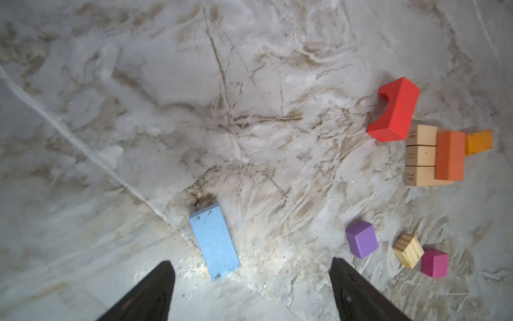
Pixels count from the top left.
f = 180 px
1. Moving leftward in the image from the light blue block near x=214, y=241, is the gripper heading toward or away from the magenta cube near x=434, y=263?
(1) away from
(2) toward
(1)
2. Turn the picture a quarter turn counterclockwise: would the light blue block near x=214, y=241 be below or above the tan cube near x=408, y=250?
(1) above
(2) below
(2)
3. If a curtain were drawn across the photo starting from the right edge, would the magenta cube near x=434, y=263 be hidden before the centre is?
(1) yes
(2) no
(1)
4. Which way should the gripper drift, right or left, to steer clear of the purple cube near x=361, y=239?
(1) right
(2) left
(2)
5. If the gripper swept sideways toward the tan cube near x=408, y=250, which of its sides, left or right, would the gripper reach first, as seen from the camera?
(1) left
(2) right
(1)
